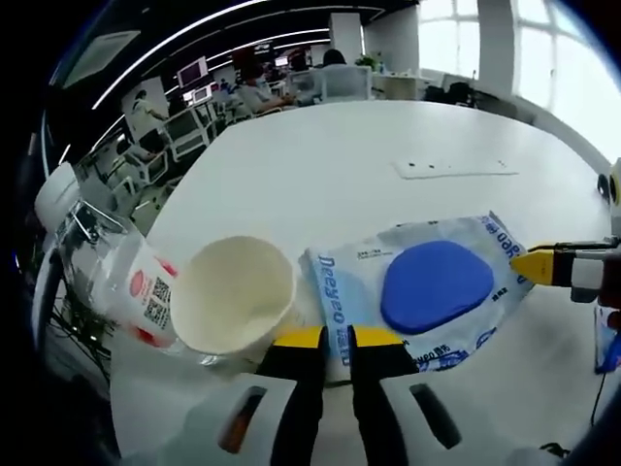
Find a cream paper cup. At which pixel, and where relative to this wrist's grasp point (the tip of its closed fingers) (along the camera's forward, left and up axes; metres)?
(233, 296), offset (-0.005, 0.061, 0.014)

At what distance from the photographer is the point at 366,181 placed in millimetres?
275

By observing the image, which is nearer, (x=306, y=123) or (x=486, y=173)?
(x=486, y=173)

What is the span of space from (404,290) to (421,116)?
58.0 cm

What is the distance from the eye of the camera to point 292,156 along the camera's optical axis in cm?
35.4

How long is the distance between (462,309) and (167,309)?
200 mm

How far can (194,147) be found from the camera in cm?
170.0

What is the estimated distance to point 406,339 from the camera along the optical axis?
0.423 feet

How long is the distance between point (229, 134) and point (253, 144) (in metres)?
0.23

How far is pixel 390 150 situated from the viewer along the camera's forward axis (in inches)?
13.17

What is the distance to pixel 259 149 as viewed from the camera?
41.1cm

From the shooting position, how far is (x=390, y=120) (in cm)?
46.4

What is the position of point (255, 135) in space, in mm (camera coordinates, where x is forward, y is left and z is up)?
(494, 210, 291)

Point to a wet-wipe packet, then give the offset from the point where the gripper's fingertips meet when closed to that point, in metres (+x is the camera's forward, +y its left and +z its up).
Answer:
(427, 291), offset (0.022, -0.078, 0.010)

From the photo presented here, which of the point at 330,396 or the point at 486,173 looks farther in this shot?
the point at 486,173

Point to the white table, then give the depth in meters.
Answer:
(340,165), 0.311 meters

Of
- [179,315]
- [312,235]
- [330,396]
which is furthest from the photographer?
[312,235]

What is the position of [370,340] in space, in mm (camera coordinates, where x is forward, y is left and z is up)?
(85, -18, -46)

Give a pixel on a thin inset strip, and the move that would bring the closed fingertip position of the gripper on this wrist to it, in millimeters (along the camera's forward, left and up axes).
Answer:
(451,169), offset (161, -203, 168)

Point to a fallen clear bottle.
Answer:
[131,282]

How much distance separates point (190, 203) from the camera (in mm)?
302

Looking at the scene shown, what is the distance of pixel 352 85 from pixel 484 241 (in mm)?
1862
